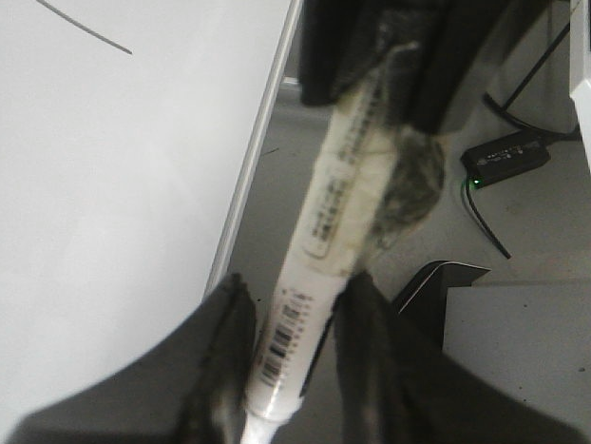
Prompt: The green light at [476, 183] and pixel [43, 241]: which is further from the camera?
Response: the green light at [476, 183]

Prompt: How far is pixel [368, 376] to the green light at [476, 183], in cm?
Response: approx. 115.4 cm

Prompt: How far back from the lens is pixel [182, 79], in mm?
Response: approx. 380 mm

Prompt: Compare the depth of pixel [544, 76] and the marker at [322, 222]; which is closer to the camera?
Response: the marker at [322, 222]

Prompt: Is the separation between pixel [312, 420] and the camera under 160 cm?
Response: yes

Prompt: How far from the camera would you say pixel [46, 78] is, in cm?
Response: approx. 28.8 cm

